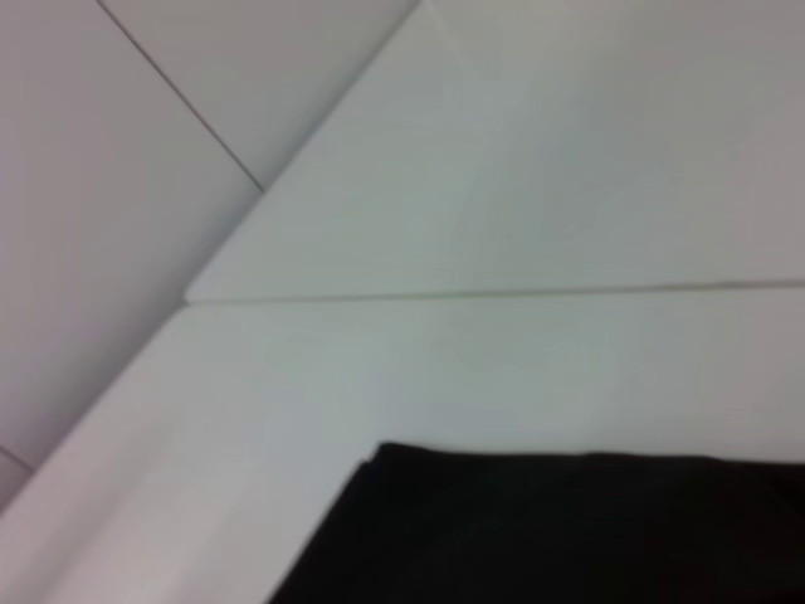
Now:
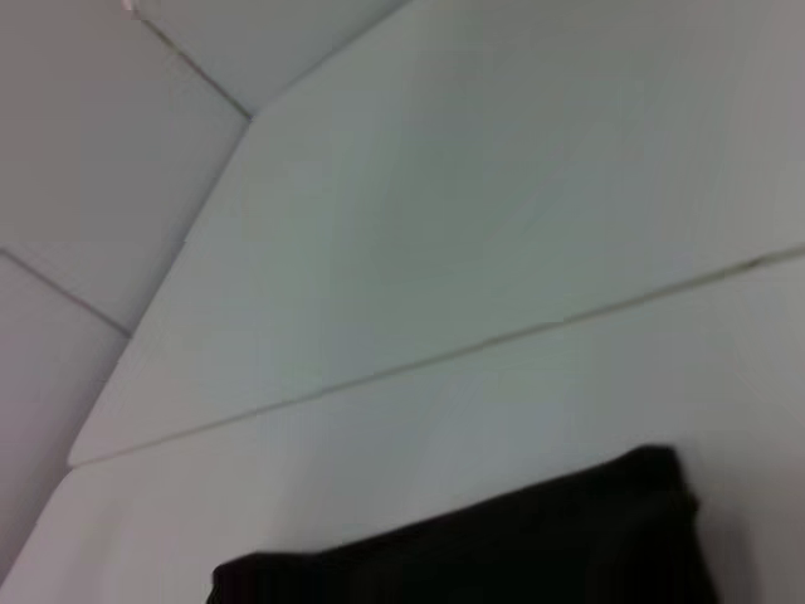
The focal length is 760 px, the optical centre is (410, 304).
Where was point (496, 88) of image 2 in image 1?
[713, 19]
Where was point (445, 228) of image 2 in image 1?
[628, 156]
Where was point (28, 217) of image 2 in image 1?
[194, 48]
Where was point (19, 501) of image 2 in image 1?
[135, 319]
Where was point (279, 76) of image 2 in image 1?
out of view
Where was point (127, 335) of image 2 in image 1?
[262, 190]
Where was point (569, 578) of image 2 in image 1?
[719, 539]
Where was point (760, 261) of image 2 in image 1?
out of view
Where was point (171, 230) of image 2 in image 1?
[320, 95]
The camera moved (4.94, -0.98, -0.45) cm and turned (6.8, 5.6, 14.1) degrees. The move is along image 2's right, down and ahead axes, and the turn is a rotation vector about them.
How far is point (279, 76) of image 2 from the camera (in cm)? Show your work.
Same point in image 1: out of view, so can't triangulate
Depth: about 104.0 cm
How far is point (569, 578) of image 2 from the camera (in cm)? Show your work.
Same point in image 1: (719, 539)
Lens distortion: small
Corrected for the turn = (719, 539) rotated by (-6.8, -5.6, -14.1) degrees = (704, 555)
Parallax in x = 704 - 569 = 135 px
Pixels from centre = 704 - 410 = 294 px
Depth = (focal length * move right - pixels from centre * move ahead) / parallax = (760 * 4.94 - 294 * (-0.45)) / 135 = (3754.4 - (-132.3)) / 135 = 3886.7 / 135 = 28.8 cm
